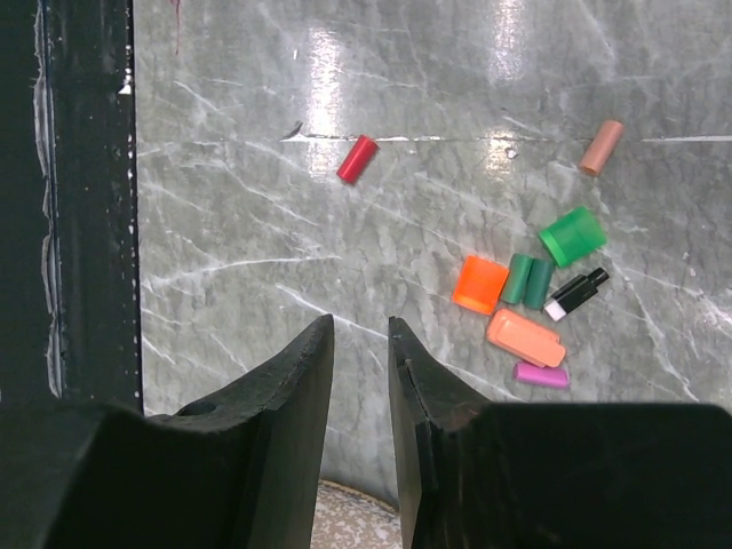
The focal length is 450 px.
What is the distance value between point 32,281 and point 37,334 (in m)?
0.040

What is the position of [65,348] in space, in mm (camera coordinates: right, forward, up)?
(-230, 332, -57)

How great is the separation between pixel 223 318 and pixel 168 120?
0.465 feet

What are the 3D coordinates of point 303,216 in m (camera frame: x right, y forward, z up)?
(-0.047, 0.301, 0.037)

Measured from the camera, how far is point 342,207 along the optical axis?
29.6cm

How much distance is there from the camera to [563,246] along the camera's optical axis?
26.5 centimetres

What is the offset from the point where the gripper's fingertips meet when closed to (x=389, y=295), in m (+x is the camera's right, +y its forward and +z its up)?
(0.015, 0.148, 0.003)

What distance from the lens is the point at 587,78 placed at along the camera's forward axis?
0.267 meters

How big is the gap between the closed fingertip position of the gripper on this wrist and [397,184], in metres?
0.160

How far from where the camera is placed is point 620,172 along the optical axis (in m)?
0.269

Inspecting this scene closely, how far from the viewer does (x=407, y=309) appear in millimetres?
296

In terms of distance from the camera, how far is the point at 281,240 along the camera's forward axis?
0.998ft

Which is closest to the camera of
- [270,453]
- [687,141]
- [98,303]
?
[270,453]

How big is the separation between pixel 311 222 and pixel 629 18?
0.227m

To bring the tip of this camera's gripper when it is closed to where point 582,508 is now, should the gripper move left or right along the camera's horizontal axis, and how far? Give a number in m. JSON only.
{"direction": "right", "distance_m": 0.019}

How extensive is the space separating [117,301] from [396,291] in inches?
8.02

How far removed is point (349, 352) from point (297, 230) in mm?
89

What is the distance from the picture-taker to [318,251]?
301 millimetres

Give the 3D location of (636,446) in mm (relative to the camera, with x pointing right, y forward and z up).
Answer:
(19, 32, -12)

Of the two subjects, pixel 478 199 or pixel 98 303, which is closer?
pixel 478 199

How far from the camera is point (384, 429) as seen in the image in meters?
0.307

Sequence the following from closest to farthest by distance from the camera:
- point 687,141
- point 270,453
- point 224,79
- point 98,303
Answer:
1. point 270,453
2. point 687,141
3. point 224,79
4. point 98,303

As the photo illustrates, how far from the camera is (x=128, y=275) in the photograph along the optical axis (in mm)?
322

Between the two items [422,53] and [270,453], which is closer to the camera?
[270,453]

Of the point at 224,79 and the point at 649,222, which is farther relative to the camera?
the point at 224,79

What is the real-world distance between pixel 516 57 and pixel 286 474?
27.3 cm

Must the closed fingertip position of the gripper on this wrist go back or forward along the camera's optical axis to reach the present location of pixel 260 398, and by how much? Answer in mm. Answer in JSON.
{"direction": "back", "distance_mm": 67}
